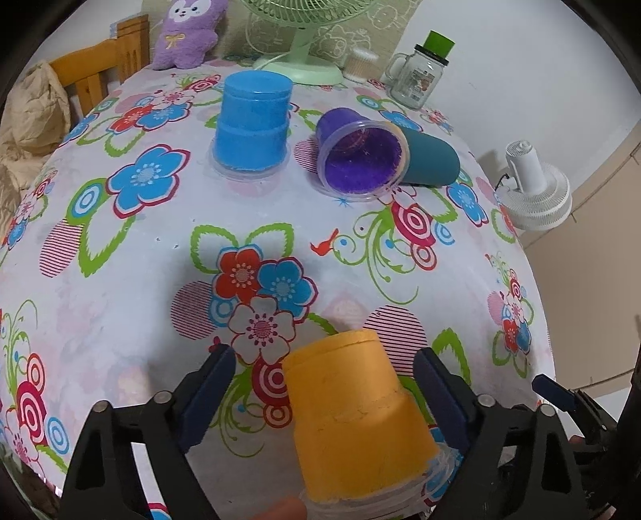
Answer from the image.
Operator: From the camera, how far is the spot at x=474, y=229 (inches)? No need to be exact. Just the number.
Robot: 10
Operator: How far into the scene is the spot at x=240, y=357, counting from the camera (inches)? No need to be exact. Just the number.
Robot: 5
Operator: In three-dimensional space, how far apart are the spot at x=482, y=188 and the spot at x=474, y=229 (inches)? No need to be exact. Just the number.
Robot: 5
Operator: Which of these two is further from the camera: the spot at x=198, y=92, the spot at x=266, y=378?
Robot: spot at x=198, y=92
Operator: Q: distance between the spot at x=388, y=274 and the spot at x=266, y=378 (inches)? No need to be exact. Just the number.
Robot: 5
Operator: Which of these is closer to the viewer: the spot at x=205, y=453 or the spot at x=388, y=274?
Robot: spot at x=205, y=453
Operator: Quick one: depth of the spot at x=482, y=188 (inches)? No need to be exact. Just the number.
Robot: 13
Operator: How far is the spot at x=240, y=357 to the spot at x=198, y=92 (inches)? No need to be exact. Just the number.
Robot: 14
